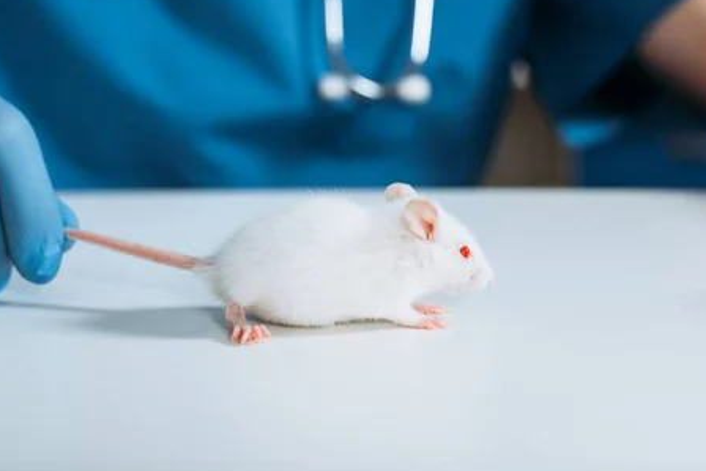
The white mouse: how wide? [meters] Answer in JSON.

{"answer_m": 0.035}

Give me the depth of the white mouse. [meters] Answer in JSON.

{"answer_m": 0.472}

